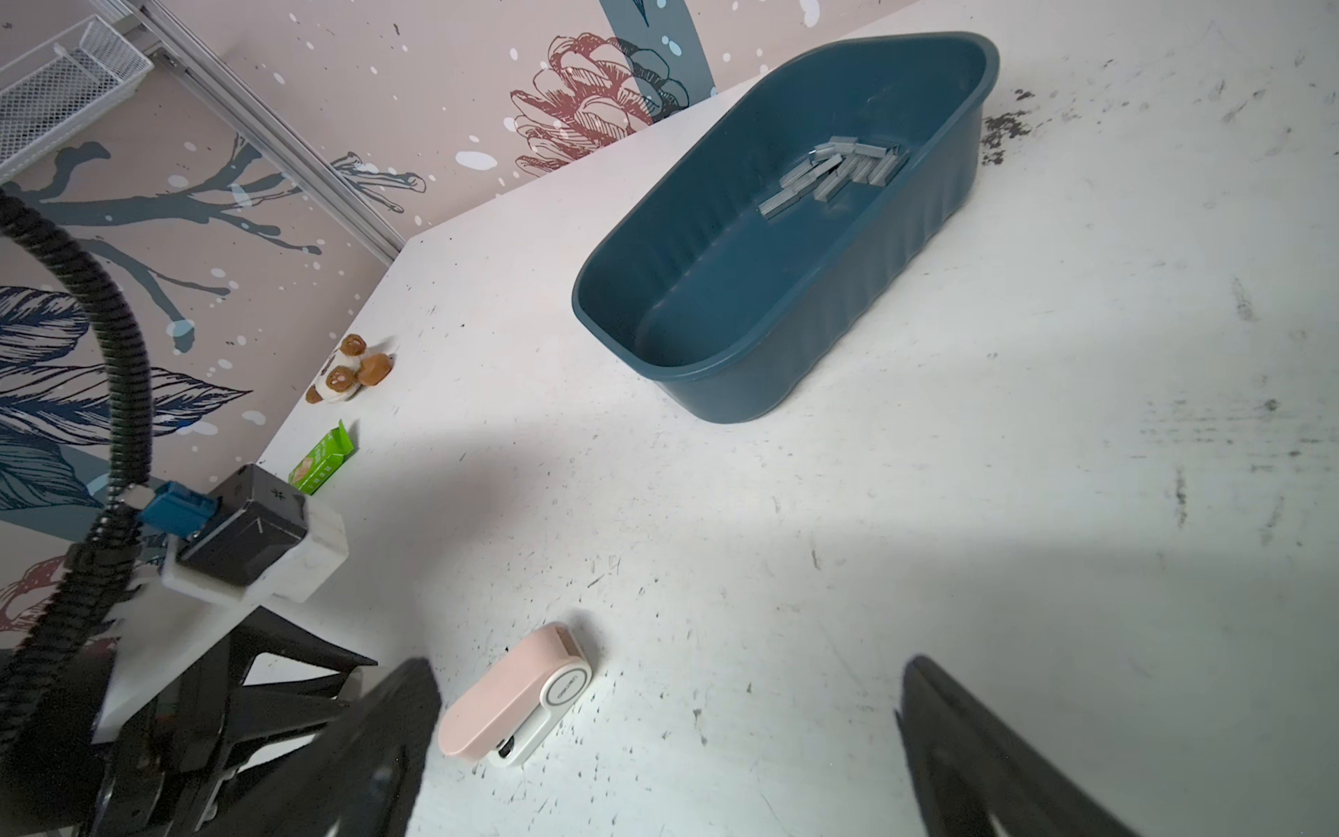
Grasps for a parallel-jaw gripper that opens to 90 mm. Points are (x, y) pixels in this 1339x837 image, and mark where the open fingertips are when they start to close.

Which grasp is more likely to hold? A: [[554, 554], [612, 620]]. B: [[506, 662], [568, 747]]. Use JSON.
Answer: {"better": "B", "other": "misses"}

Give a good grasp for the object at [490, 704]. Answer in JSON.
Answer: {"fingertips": [[509, 644], [566, 774]]}

